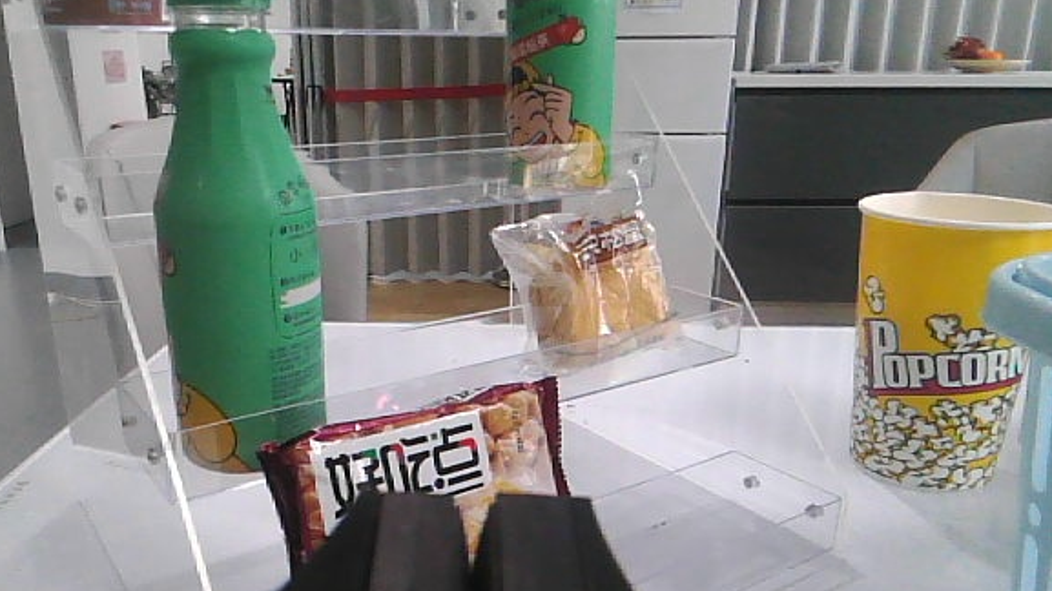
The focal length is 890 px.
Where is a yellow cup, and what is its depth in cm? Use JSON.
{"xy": [938, 376], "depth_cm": 55.2}
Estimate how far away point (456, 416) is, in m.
0.385
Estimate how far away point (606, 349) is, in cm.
48.7
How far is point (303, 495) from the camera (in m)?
0.349
